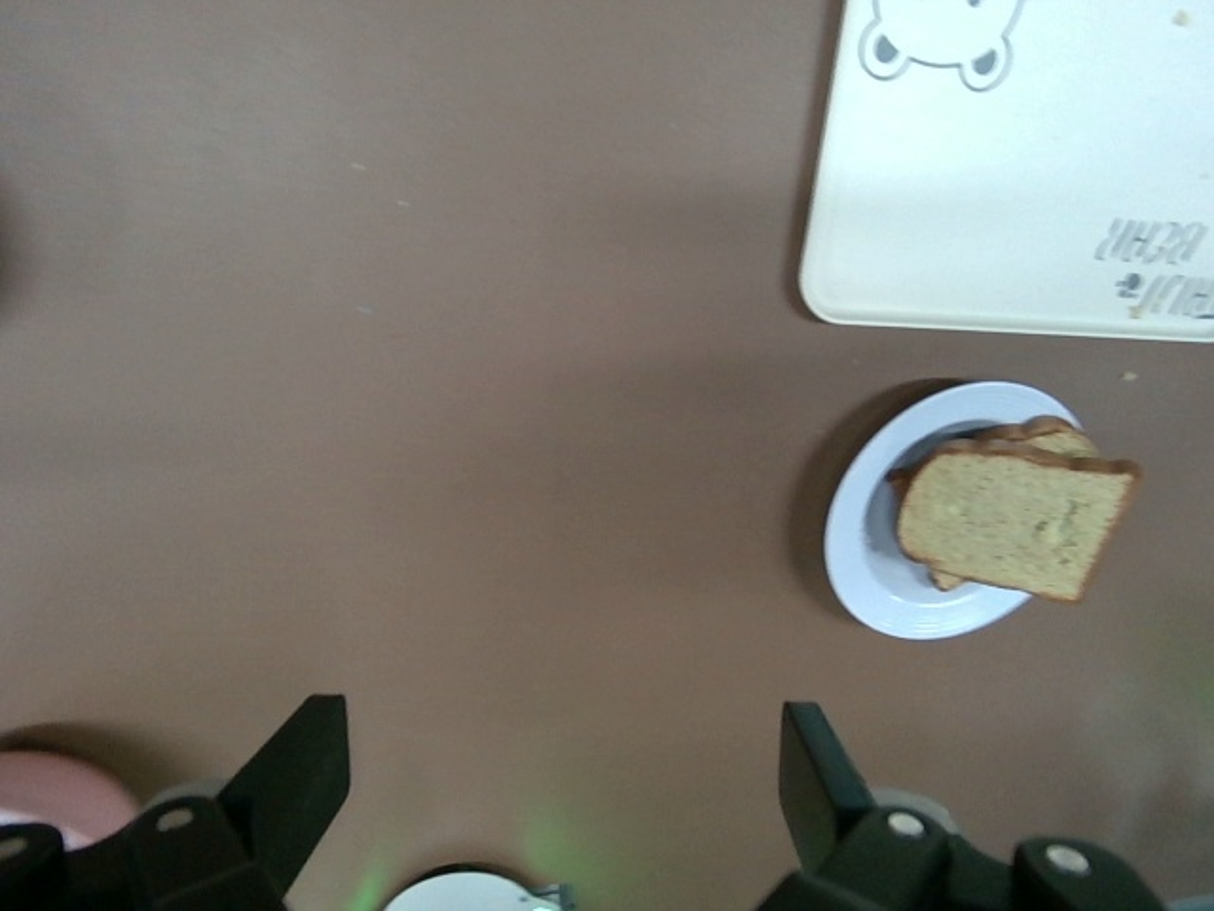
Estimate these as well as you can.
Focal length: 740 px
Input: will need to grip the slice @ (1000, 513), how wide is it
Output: About 141 millimetres
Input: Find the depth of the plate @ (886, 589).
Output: About 592 millimetres
